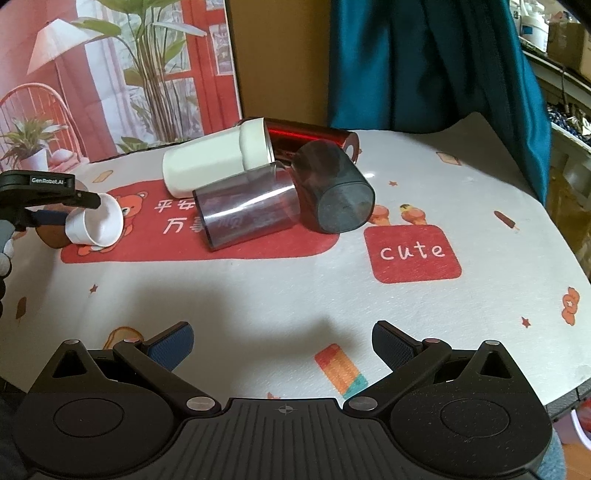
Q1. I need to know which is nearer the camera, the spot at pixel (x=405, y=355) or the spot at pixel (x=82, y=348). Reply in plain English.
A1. Going with the spot at pixel (x=82, y=348).

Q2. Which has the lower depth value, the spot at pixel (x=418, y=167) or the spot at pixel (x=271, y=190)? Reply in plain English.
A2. The nearer one is the spot at pixel (x=271, y=190).

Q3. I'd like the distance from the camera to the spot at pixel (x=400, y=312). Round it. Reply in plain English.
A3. Its depth is about 20 cm.

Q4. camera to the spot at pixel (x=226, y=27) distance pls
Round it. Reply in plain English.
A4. It's about 47 cm away.

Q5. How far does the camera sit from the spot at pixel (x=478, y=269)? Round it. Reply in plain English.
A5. Looks like 22 cm.

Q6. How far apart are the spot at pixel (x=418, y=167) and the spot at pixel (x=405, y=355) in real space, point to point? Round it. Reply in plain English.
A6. It's about 35 cm.

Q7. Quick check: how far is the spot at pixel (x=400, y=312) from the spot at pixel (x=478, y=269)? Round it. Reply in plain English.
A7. Somewhere around 11 cm.

